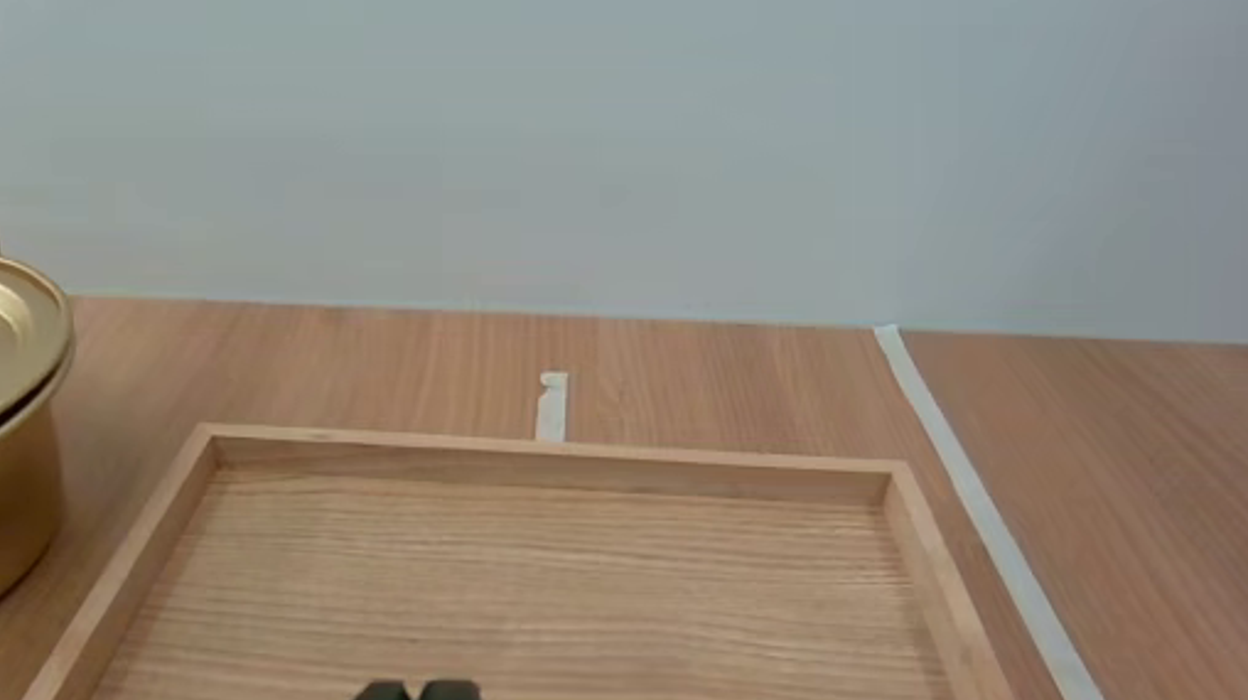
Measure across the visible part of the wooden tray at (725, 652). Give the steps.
Real span ≈ 25.8 cm
Edges: (68, 630), (1011, 697)
Span in the image = √((1011 − 68)² + (697 − 630)²) = 945 px
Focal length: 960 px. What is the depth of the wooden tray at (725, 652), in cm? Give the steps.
Distance from the camera = focal length × real span / span in the image = 960 × 25.8 / 945 = 26.2 cm
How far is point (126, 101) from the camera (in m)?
0.430
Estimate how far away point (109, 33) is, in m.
0.412
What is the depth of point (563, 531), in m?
0.329
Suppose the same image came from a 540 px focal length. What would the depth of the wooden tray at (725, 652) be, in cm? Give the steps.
Distance from the camera = focal length × real span / span in the image = 540 × 25.8 / 945 = 14.7 cm
